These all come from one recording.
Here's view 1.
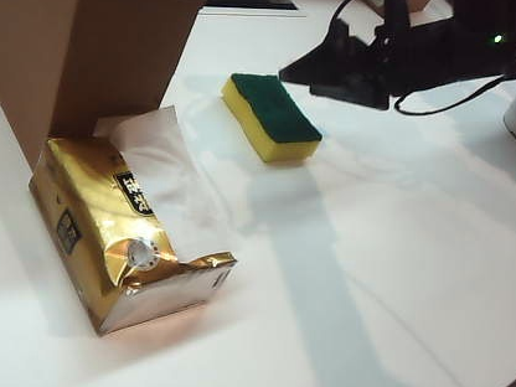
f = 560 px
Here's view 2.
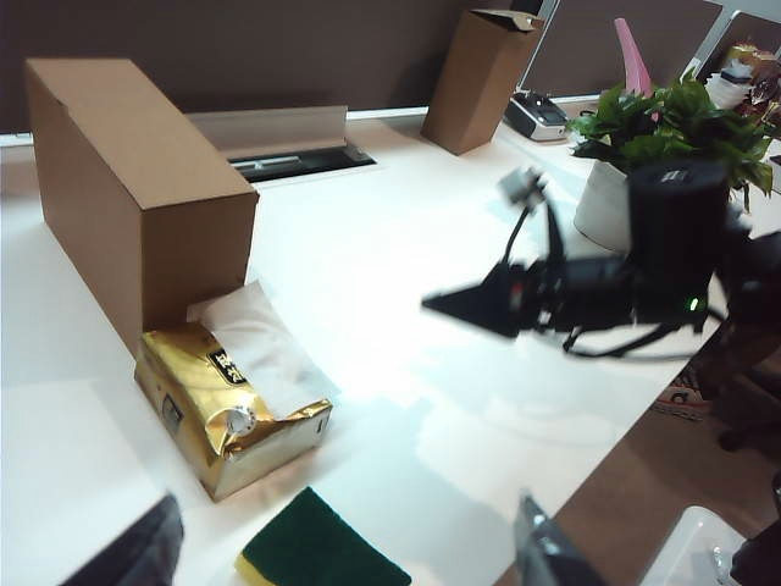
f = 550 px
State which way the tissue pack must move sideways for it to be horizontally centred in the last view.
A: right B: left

A

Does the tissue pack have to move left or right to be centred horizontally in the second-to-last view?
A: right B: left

A

